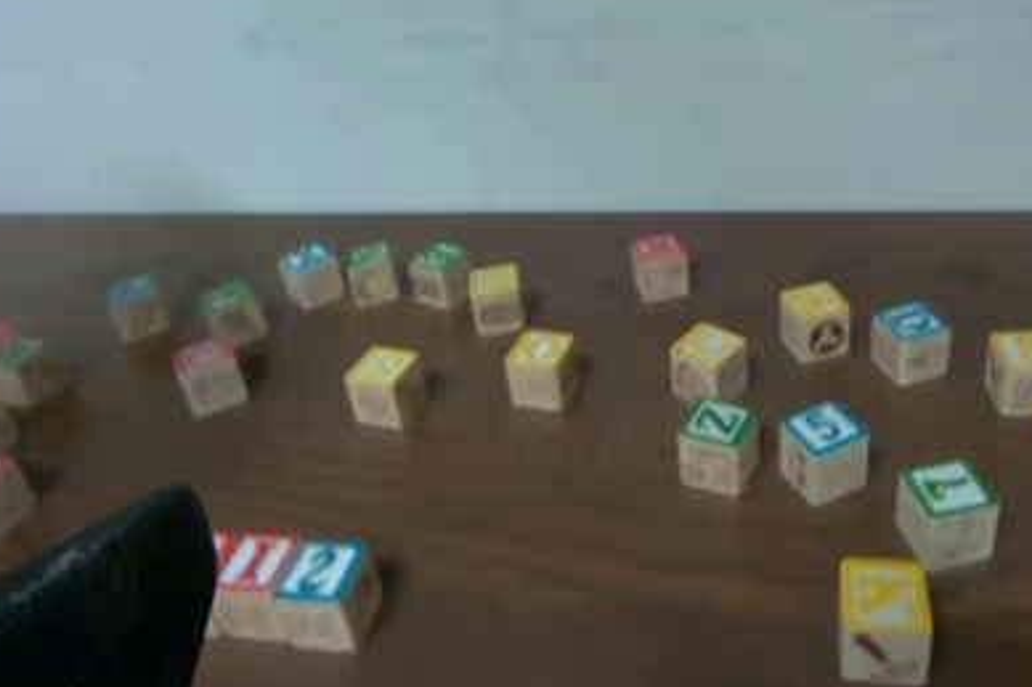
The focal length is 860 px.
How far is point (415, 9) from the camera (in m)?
0.62
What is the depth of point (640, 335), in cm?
52.5
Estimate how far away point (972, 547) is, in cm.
35.5
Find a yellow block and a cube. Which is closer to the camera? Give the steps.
Yellow block: at (887, 603), depth ≈ 31.1 cm
Cube: at (945, 502), depth ≈ 35.0 cm
Comparison: 31.1 < 35.0
Answer: yellow block
